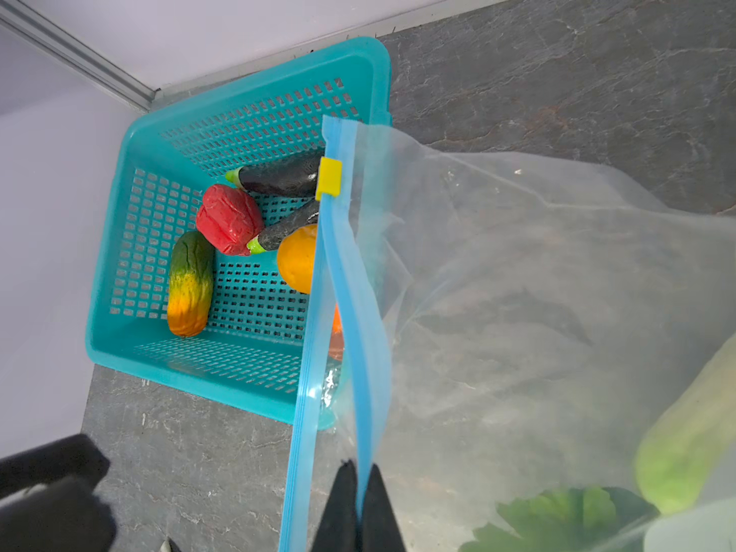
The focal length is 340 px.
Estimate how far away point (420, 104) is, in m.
0.336
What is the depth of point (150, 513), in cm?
43.9
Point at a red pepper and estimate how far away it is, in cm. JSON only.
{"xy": [228, 217], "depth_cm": 37.0}
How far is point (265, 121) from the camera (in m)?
0.335
